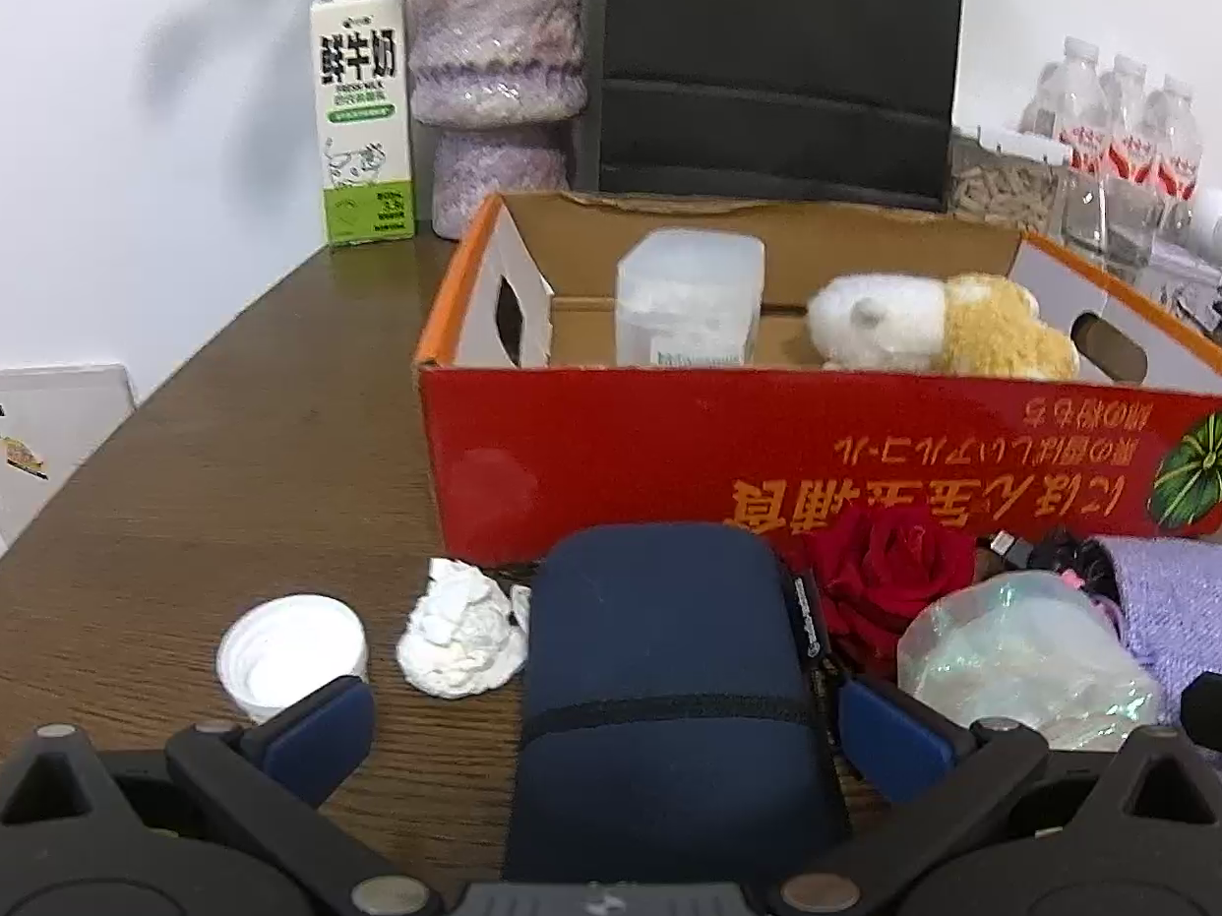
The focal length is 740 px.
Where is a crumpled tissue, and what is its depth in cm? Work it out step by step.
Pixel: (462, 635)
Opposite edges: (442, 698), (491, 578)
Span in the image = √((491 - 442)² + (698 - 578)²) = 130 px
True span ≈ 3.5 cm
Depth = focal length · true span / span in the image = 740 · 3.5 / 130 = 19.9 cm
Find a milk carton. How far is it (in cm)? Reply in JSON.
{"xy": [364, 103], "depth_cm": 48.3}
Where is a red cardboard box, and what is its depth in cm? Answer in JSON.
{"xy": [812, 453], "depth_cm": 20.6}
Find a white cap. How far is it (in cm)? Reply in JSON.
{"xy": [290, 654], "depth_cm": 18.1}
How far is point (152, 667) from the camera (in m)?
0.193
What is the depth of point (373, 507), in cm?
26.2
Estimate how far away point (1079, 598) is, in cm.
14.1
